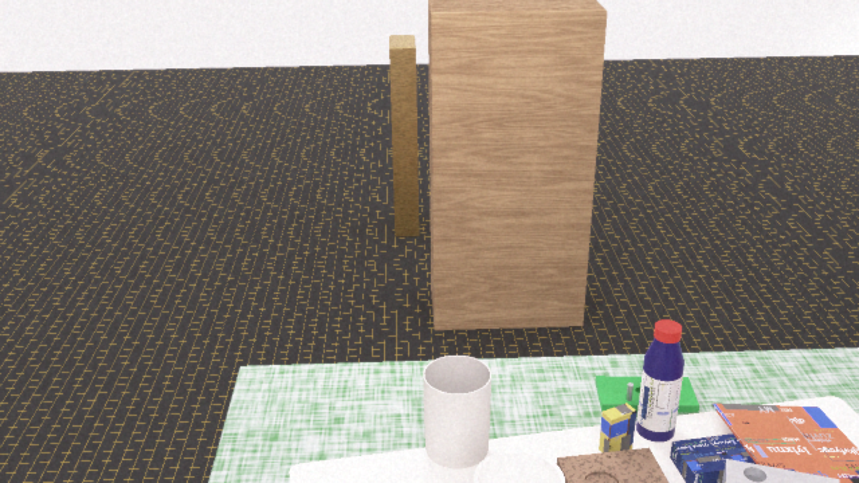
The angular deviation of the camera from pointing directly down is 64°.
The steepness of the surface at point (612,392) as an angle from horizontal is 0°.
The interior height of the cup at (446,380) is 10.1 centimetres.
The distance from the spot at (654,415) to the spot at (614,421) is 6.3 centimetres.
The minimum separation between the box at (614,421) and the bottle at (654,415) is 2.5 centimetres.
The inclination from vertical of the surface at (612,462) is 90°.
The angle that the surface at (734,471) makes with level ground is 0°.
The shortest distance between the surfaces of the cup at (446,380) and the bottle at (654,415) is 18.2 centimetres.
